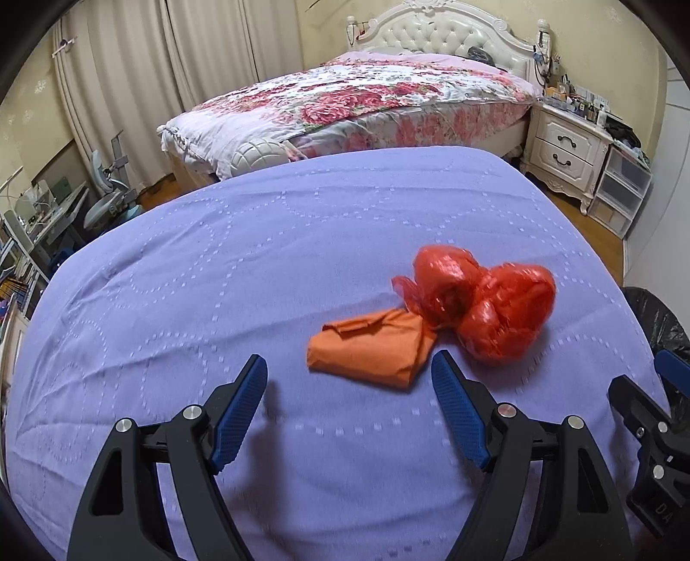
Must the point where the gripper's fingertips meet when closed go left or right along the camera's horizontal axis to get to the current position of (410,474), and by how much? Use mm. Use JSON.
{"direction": "right", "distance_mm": 26}

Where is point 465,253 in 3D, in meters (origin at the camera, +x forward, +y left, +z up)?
(0.119, -0.057, 0.018)

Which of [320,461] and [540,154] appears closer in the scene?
[320,461]

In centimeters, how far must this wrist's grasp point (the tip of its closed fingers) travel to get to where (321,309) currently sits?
3.1

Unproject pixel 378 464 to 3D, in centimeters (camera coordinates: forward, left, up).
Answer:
(9.2, -1.2, -7.2)

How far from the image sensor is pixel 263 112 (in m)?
0.428

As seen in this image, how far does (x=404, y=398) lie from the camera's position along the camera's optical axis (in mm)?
109

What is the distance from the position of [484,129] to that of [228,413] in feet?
3.612

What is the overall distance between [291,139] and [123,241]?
310mm

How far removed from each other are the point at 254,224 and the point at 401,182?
0.431ft

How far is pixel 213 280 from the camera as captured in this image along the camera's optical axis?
169 millimetres

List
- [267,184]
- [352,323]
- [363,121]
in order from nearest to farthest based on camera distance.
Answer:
[352,323] → [267,184] → [363,121]

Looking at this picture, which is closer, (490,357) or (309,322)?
(490,357)

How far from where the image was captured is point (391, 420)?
10.3 cm

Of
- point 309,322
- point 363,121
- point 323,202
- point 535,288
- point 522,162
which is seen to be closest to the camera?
point 535,288

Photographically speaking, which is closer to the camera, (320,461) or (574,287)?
(320,461)

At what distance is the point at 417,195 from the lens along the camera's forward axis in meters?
0.203

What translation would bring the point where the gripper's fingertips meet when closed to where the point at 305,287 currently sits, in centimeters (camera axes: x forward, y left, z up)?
(2.5, 2.5, 3.6)

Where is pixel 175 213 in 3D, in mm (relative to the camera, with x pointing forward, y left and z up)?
(243, 195, 86)

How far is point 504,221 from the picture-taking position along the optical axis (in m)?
0.173

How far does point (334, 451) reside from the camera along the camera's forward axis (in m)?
0.097

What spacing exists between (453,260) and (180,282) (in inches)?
7.30

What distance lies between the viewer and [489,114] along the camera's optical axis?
73.0 cm

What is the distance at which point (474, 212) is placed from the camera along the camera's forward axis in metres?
0.182

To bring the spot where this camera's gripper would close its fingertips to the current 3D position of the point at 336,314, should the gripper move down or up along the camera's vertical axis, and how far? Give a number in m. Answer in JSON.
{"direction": "up", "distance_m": 0.022}

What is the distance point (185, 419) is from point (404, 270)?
134 millimetres

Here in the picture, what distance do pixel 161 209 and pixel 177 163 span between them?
155.4 cm
